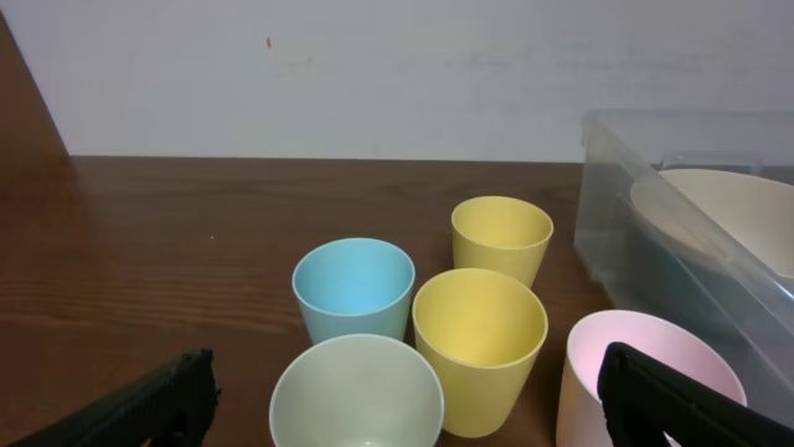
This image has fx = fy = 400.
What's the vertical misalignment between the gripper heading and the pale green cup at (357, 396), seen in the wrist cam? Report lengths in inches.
4.3 inches down

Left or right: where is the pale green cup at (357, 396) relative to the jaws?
left

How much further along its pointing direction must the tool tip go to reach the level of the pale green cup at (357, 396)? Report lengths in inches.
around 3.3 inches

